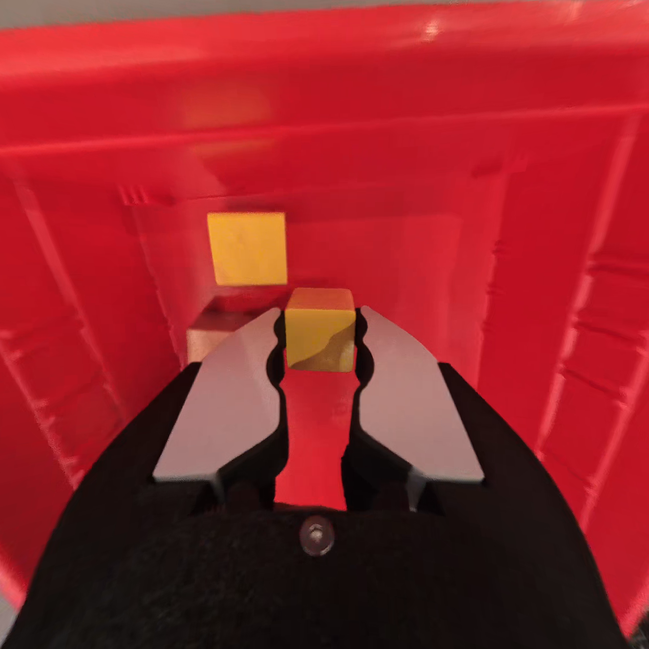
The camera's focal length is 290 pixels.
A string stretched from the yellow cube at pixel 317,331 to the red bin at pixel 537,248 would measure 4 in.
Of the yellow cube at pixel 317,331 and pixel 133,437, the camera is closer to pixel 133,437.
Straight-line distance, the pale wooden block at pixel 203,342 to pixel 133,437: 3 in.
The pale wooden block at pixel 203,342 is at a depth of 5 in.
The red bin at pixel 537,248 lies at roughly 5 in from the camera.
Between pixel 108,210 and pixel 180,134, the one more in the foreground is pixel 180,134.
